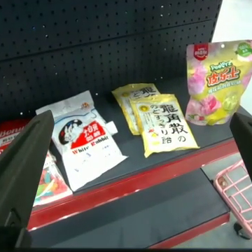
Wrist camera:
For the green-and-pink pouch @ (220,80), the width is 15.2 centimeters.
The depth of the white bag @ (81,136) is 51.5 centimeters.
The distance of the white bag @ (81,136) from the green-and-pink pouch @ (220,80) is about 34.5 centimeters.
